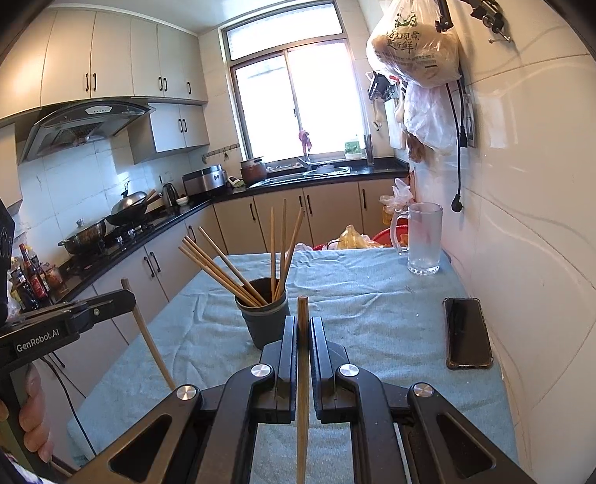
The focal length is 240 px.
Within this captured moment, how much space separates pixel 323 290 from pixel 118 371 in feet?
1.580

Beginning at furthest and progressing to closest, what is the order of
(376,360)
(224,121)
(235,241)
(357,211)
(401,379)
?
(224,121) → (235,241) → (357,211) → (376,360) → (401,379)

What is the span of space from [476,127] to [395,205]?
83.0 centimetres

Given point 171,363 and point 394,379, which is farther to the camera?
point 171,363

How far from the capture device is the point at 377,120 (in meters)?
1.624

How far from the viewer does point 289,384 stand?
0.071m

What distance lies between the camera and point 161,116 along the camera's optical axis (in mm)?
1459

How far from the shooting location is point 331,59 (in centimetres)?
166.1

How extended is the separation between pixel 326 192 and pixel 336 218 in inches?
7.70

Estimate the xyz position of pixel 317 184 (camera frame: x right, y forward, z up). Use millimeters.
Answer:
(128, 1529, 376)

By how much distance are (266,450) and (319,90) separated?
2287 mm

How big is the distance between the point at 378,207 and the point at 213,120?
5.695 ft

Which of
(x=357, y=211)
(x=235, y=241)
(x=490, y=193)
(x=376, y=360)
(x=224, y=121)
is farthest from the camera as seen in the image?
(x=224, y=121)

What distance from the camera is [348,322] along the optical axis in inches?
15.80

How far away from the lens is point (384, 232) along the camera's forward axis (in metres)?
1.027

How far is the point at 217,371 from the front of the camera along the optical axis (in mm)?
336

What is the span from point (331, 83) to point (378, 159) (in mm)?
809

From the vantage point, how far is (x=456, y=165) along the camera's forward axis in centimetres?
61.3

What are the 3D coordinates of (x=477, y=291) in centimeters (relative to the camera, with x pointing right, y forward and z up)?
(50.4, 52.2, -12.9)

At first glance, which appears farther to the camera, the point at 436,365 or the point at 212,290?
the point at 212,290

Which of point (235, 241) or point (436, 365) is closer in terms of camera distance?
point (436, 365)

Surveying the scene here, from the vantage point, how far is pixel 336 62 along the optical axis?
1663mm

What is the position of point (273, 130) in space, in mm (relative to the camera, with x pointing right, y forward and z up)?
(-233, 2075, 1059)
